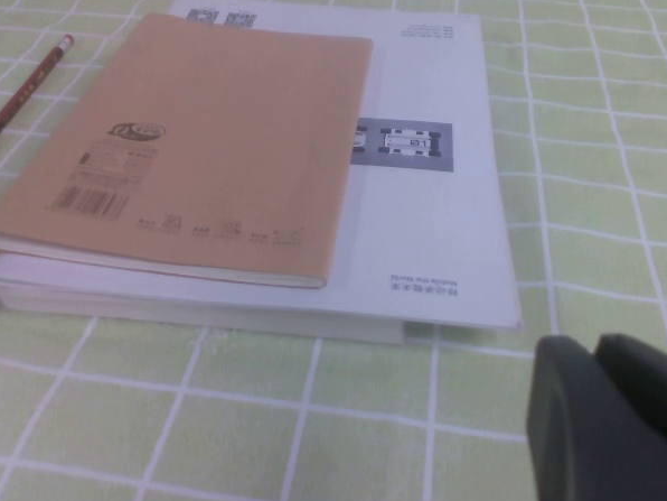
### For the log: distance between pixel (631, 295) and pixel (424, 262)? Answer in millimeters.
Straight line: 93 mm.

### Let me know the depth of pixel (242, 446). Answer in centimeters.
Depth: 24.2 cm.

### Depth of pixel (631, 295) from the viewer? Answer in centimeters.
Pixel (631, 295) sits about 29.8 cm away.

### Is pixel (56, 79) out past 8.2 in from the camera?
Yes.

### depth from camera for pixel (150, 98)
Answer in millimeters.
Around 358 mm.

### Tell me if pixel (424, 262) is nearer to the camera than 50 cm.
Yes.

